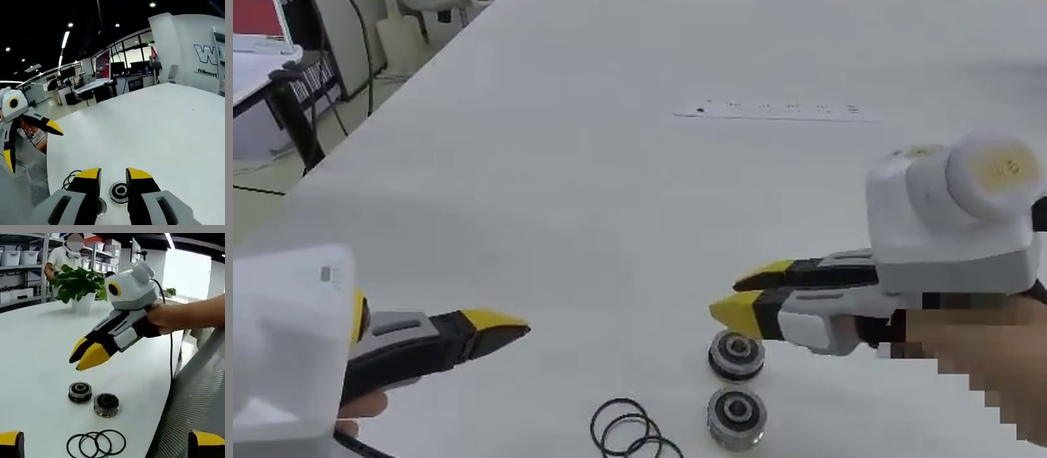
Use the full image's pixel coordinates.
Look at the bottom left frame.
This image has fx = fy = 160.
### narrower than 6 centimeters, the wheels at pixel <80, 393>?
yep

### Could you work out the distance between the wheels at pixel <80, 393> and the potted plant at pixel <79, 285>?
Just about 74.3 centimeters.

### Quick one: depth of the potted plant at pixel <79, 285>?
80.7 centimeters.

